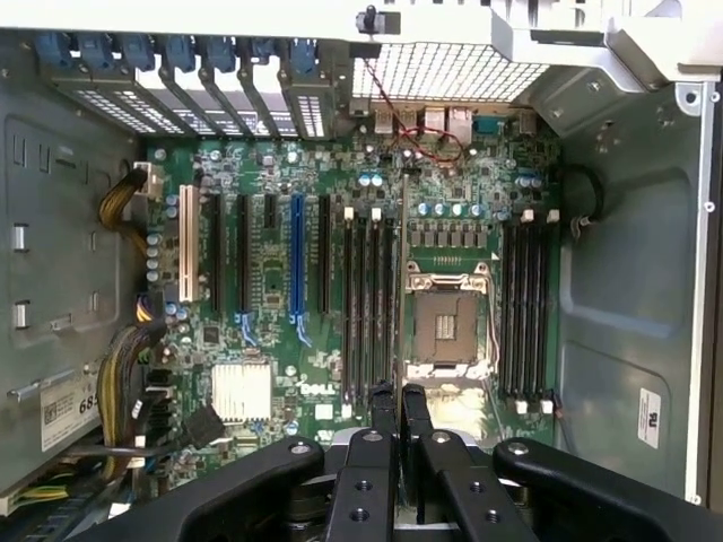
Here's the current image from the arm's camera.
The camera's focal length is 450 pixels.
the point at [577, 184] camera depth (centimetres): 32.9
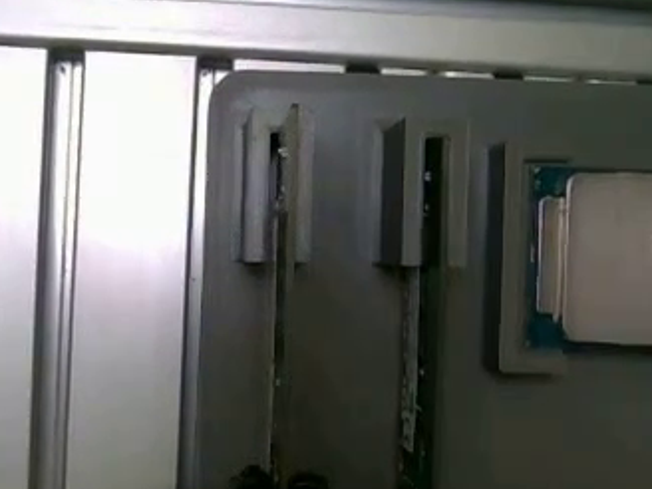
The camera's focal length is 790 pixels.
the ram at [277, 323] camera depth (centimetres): 19.1
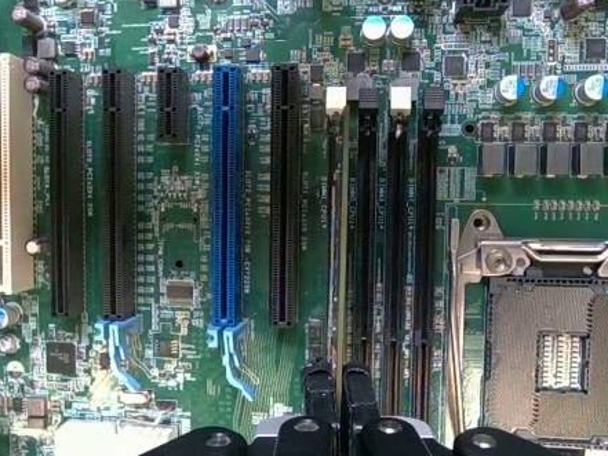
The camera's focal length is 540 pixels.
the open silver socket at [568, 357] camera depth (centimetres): 18.6
